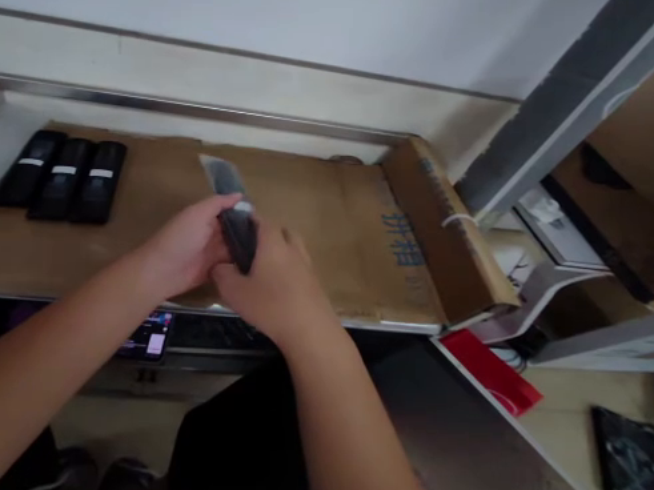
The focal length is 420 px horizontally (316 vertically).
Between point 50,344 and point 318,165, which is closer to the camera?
point 50,344

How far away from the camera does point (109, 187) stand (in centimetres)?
46.5

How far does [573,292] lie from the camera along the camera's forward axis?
152.4 centimetres

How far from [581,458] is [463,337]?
0.573 metres

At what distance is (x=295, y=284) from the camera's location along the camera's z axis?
337 mm

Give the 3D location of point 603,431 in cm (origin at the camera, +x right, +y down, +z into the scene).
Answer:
(65.9, 57.4, 140.2)

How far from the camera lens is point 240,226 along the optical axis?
410 millimetres

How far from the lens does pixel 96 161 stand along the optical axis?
1.578ft

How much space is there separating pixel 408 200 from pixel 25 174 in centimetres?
49.8

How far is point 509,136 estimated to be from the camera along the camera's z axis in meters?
0.521

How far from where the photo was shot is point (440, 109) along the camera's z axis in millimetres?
612

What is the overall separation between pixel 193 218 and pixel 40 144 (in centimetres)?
32.1

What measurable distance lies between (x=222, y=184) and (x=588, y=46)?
0.413 m

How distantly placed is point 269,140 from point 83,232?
334 mm

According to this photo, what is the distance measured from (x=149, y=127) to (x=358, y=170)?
1.090ft

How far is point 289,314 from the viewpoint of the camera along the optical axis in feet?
1.071

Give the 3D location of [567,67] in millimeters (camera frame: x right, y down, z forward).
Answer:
(252, -248, 450)

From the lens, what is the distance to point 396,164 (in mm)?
649

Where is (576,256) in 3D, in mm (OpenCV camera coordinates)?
(322, 7, 657)
